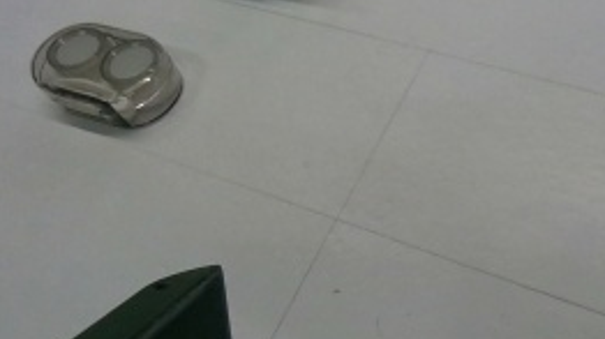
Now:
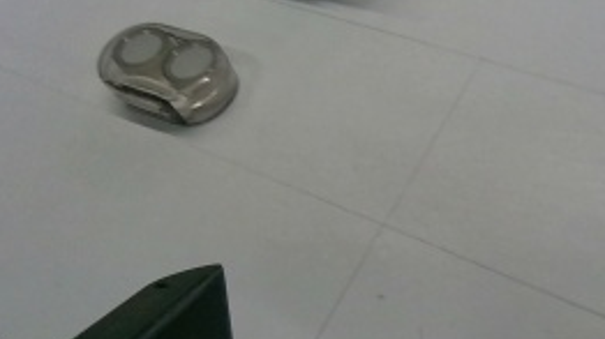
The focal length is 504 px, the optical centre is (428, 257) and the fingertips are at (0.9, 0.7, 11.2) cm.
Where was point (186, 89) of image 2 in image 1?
[126, 90]
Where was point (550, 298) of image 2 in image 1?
[506, 284]
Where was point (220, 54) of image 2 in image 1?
[161, 53]
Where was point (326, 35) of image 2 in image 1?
[271, 32]
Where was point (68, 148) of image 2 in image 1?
[3, 156]
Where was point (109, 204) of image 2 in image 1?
[50, 211]
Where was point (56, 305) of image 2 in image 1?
out of view
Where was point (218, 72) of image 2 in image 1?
[160, 72]
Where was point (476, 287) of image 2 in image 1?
[432, 276]
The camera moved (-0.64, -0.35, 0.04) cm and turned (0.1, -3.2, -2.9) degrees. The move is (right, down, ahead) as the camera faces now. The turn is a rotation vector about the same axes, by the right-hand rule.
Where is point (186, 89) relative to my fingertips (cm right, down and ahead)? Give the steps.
Same point in image 1: (126, 90)
Lens distortion: small
Without the rotation = (126, 90) rotated by (-0.1, 3.2, 2.9) degrees = (172, 82)
Parallax in x = 172 - 186 = -14 px
Pixels from centre = 172 - 428 = -256 px
Depth = (focal length * move right - pixels from centre * move ahead) / parallax = (504 * (-0.64) - (-256) * 0.04) / (-14) = (-322.56 - (-10.24)) / (-14) = -312.32 / (-14) = 22.3 cm
Right of the camera: about -10.9 cm
Down from the camera: about -7.6 cm
From the fingertips = (right, down, depth) - fingertips = (-10.9, -7.6, 22.3) - (0.9, 0.7, 11.2) = (-11.8, -8.3, 11.1) cm
Between the fingers? no
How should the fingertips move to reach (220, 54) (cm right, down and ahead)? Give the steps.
Same point in image 1: (161, 53)
Lens distortion: small
Without the rotation = (161, 53) rotated by (-0.1, 3.2, 2.9) degrees = (206, 47)
Parallax in x = 206 - 220 = -14 px
Pixels from centre = 206 - 428 = -222 px
Depth = (focal length * move right - pixels from centre * move ahead) / parallax = (504 * (-0.64) - (-222) * 0.04) / (-14) = (-322.56 - (-8.88)) / (-14) = -313.68 / (-14) = 22.4 cm
Right of the camera = (x - centre x) * depth / focal length = (220 - 428) * 22.4 / 504 = -9.2 cm
Down from the camera = (y - centre y) * depth / focal length = (54 - 257) * 22.4 / 504 = -9.0 cm
From the fingertips = (right, down, depth) - fingertips = (-9.2, -9.0, 22.4) - (0.9, 0.7, 11.2) = (-10.1, -9.7, 11.2) cm
Between the fingers? no
